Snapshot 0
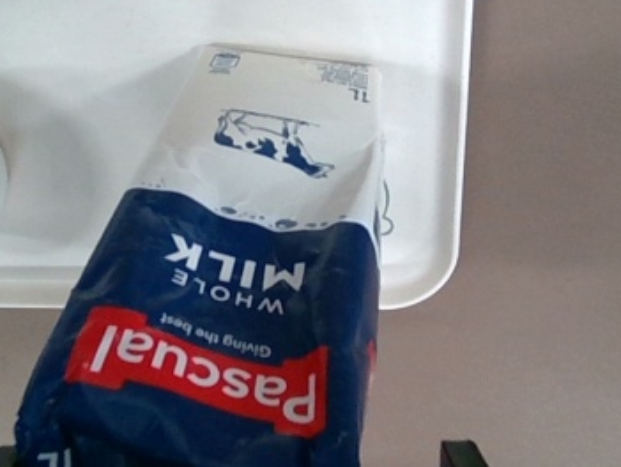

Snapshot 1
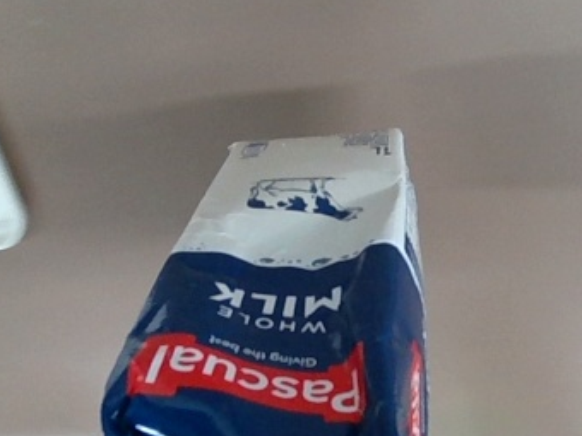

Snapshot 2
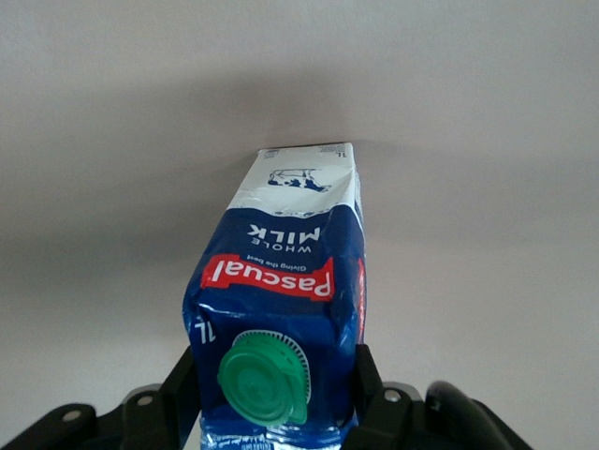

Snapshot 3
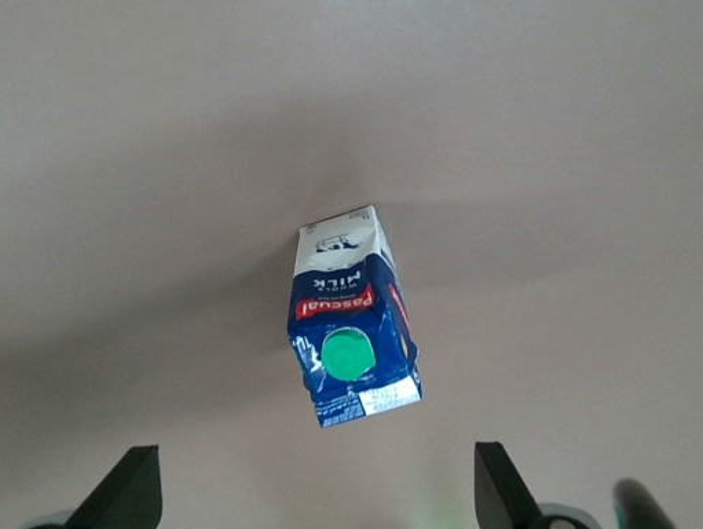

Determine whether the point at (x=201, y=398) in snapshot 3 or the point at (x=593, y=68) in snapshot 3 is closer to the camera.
the point at (x=593, y=68) in snapshot 3
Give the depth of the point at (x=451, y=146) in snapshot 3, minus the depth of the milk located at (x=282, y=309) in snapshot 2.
36.4 centimeters
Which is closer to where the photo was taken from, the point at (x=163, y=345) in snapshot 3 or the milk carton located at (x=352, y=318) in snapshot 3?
the milk carton located at (x=352, y=318) in snapshot 3
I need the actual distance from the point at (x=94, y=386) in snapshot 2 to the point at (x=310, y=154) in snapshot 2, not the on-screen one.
around 39.1 centimeters
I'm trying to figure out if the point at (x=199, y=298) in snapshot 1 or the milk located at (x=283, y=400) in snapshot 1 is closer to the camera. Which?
the milk located at (x=283, y=400) in snapshot 1
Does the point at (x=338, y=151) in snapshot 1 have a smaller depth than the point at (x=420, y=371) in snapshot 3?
yes
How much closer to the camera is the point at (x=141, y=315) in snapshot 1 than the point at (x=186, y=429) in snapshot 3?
42.4 centimeters
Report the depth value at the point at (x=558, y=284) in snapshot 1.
around 44.0 centimeters
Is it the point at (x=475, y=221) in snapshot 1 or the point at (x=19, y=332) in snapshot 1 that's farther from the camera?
the point at (x=19, y=332) in snapshot 1
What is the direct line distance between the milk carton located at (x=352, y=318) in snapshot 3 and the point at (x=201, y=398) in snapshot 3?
around 31.0 centimeters
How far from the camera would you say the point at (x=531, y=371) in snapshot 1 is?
around 48.7 centimeters
